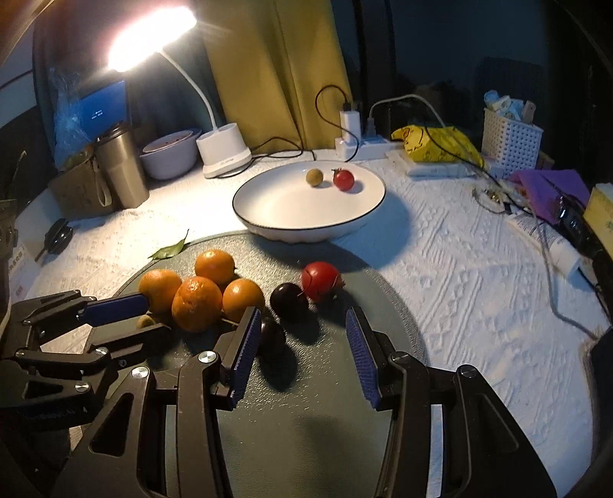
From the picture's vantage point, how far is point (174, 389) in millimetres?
65

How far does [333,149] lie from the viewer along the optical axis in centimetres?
44.6

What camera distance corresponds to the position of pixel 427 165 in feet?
1.013

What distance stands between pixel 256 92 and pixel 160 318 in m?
0.414

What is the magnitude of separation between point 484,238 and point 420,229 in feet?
0.266

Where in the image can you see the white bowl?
(268, 226)

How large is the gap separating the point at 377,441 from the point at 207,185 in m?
0.428

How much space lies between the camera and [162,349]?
0.118 metres

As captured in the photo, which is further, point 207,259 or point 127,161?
point 127,161

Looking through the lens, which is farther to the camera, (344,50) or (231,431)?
(344,50)

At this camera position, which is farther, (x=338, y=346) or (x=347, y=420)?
(x=338, y=346)

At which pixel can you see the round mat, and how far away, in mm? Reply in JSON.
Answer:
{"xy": [383, 306], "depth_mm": 170}

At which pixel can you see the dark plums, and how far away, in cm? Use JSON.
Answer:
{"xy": [289, 300], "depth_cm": 16.1}

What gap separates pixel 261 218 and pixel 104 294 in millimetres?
228

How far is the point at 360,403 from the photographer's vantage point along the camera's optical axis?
0.120 metres

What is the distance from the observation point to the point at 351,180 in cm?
29.4

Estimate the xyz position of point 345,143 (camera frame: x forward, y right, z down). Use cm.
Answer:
(39.1, 7.5, -19.2)

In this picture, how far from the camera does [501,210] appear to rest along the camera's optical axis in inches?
9.17

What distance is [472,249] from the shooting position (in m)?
0.200

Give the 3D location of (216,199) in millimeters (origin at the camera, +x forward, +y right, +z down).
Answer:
(344, -135, -80)
